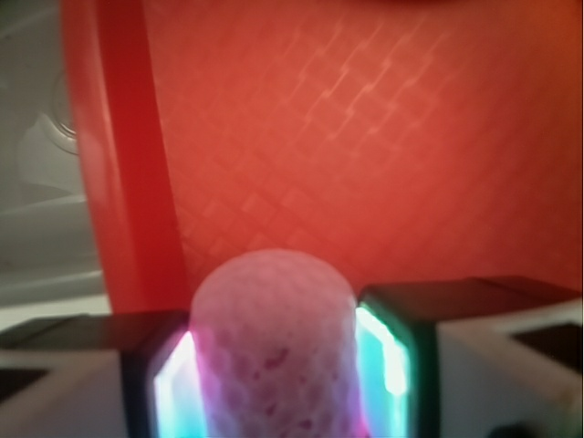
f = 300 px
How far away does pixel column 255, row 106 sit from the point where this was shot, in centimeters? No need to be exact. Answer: It's roughly 8 centimeters from the lens.
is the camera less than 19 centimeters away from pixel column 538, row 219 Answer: yes
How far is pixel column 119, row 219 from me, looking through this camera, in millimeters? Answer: It's 77 millimeters away.
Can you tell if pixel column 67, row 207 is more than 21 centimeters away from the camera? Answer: no
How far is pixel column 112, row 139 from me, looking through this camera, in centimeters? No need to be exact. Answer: 7 centimeters or so.
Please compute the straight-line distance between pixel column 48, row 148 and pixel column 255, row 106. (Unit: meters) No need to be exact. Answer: 0.12 meters or so.
